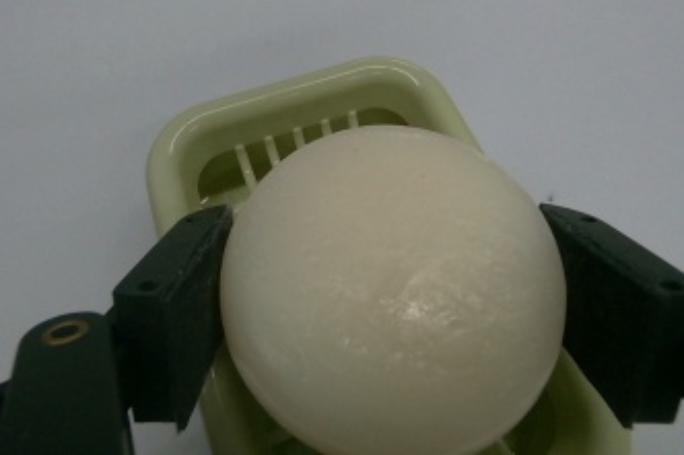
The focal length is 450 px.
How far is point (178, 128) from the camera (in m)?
0.119
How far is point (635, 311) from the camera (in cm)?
6.9
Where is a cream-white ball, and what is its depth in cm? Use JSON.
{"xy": [394, 295], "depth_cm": 7.0}
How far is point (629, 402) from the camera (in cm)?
7.1
